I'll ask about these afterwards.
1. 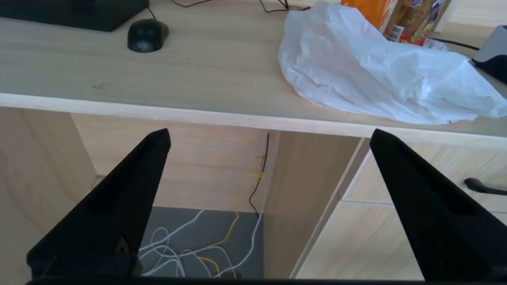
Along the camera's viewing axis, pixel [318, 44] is 0.31 m out.
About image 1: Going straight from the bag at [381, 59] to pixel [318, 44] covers 0.09 m.
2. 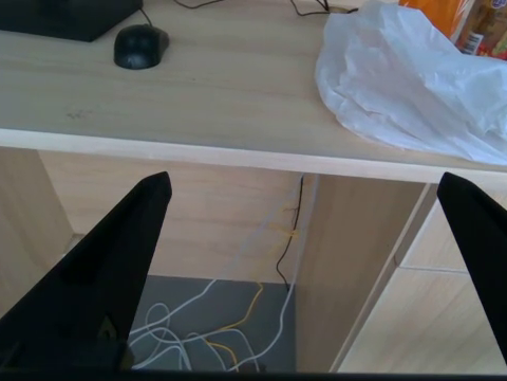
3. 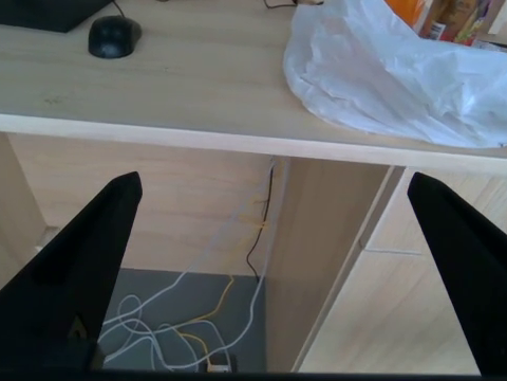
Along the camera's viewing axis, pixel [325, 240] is 0.57 m out.
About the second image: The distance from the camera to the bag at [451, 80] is 0.24 m.
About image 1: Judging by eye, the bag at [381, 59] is 0.25 m from the camera.
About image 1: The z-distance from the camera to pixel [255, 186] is 1.09 m.
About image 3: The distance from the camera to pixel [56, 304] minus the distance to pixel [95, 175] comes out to -0.86 m.
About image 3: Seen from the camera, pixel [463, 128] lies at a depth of 0.30 m.
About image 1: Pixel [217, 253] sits 1.09 m from the camera.
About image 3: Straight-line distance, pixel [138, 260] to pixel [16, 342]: 1.19 m.
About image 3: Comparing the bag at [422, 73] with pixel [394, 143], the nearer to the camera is the bag at [422, 73].
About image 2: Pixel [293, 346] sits 1.07 m from the camera.
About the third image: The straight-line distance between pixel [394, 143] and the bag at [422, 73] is 0.08 m.
